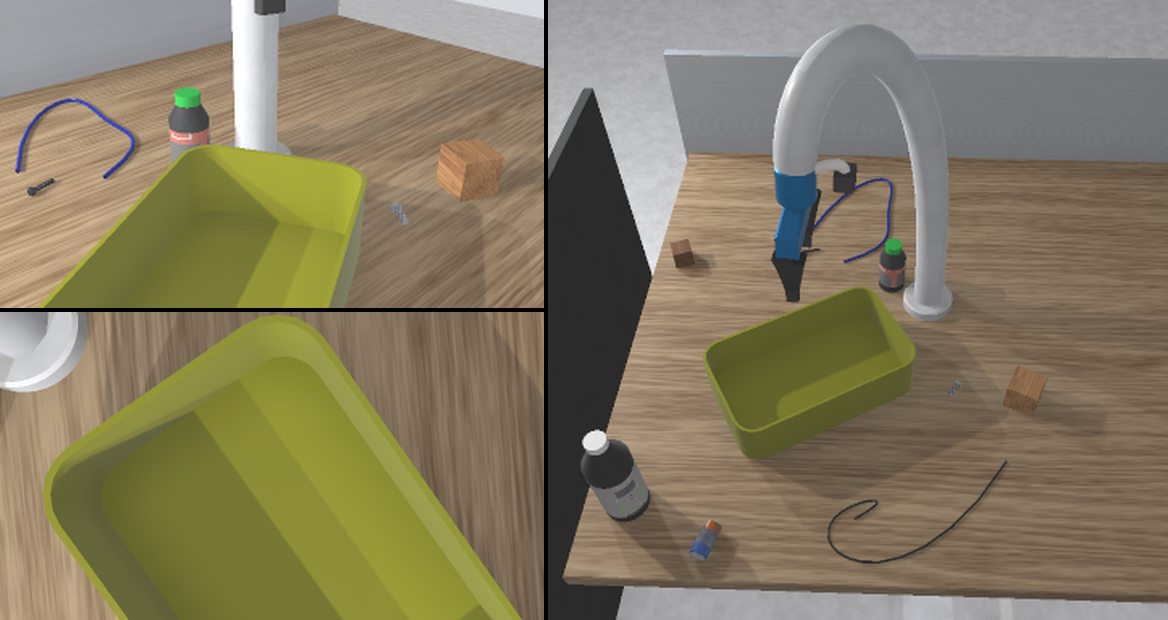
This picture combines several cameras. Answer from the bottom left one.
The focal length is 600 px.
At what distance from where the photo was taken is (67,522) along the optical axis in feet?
1.198

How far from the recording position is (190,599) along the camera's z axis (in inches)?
16.78

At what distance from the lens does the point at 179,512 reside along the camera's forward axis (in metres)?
0.431

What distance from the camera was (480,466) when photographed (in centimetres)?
42.1

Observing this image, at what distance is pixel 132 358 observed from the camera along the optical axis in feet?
1.453

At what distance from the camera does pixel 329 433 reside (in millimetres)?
427

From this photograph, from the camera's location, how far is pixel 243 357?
0.396 metres

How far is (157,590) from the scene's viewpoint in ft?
1.397

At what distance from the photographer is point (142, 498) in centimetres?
43.3

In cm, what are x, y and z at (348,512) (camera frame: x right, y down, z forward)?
(5.5, 3.3, 42.2)
